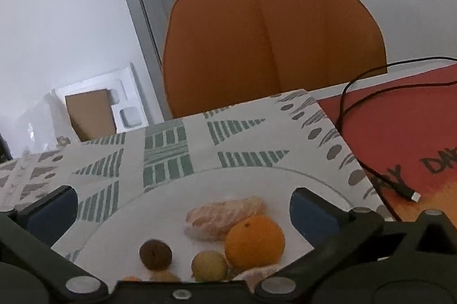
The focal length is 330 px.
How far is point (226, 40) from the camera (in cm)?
68.3
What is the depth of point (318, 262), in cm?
6.2
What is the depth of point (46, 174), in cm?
44.3
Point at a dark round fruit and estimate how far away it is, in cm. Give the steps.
Location: (155, 254)
Opposite edges: (139, 255), (172, 255)
Size in the image = 172 − 139 = 33 px
Real size ≈ 2.5 cm
Depth = focal length × real size ÷ size in the image = 330 × 2.5 ÷ 33 = 25.0 cm
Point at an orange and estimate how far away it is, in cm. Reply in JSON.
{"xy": [255, 242], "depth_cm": 20.7}
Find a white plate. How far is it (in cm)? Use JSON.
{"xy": [153, 216], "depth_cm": 27.0}
